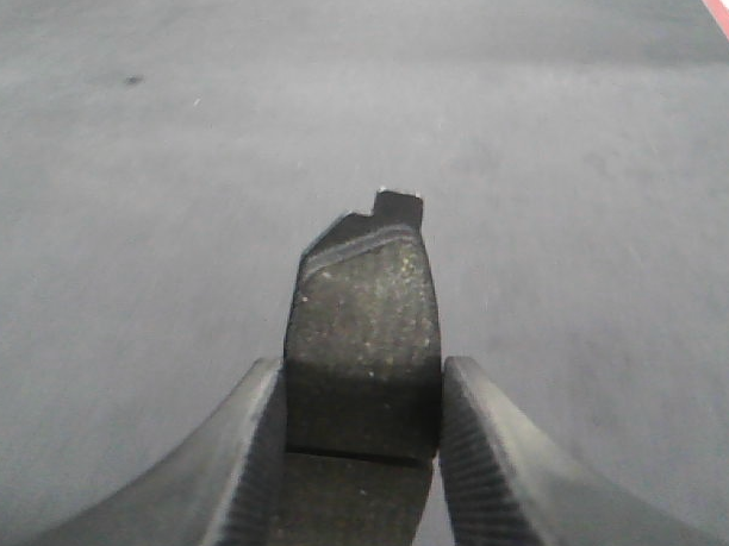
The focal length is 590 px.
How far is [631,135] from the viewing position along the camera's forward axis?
57.1 cm

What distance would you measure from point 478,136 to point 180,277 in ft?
1.037

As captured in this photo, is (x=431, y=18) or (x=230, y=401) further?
(x=431, y=18)

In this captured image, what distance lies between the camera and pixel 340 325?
0.417 ft

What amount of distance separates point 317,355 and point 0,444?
0.324m

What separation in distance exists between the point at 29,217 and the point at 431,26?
1.788 ft

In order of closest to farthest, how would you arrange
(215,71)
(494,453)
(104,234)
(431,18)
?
(494,453), (104,234), (215,71), (431,18)

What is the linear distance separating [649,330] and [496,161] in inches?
8.49

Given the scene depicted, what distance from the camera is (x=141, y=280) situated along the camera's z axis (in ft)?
1.476

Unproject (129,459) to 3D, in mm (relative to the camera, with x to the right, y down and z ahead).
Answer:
(-136, 109, 348)

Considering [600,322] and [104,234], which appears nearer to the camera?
[600,322]

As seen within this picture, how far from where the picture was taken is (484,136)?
579 millimetres

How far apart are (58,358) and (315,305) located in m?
0.338

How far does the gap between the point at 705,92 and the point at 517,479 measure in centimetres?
68.2

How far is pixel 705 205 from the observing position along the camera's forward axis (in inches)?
19.30

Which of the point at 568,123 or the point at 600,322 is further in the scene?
the point at 568,123

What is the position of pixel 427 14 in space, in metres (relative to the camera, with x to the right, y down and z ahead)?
(0.087, -0.360, 0.812)

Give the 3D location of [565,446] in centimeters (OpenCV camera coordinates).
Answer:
(11.6, 10.0, 34.6)

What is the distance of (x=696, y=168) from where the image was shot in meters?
0.527

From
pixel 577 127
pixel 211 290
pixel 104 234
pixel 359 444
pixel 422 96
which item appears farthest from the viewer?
pixel 422 96

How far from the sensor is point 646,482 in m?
0.329

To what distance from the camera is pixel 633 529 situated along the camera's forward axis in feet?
0.218

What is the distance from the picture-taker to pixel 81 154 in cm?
57.9
